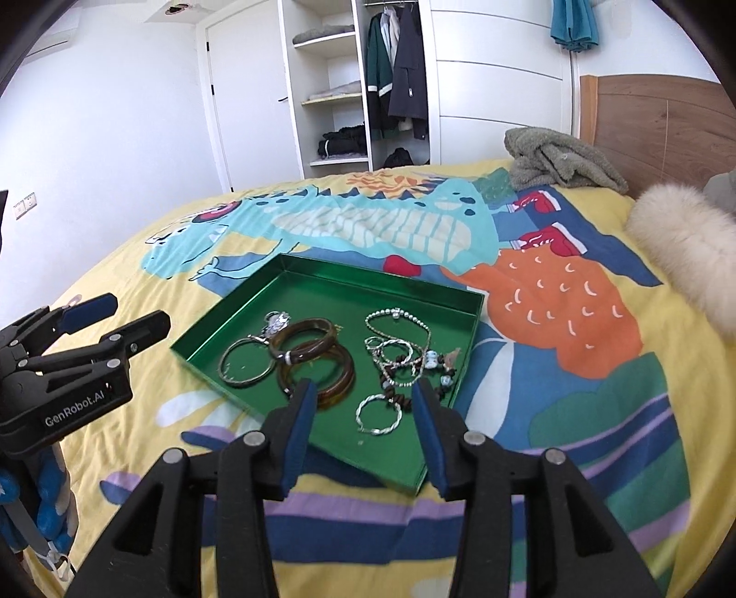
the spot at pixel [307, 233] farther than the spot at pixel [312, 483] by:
13.4 inches
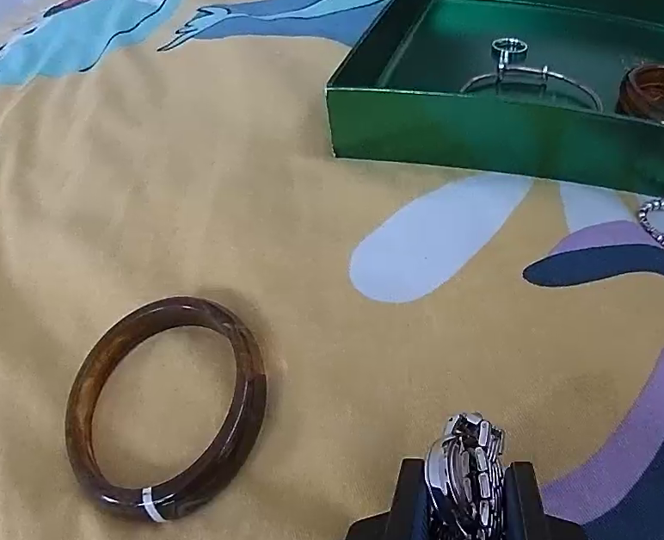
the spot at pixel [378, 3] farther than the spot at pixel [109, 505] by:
8.6 inches
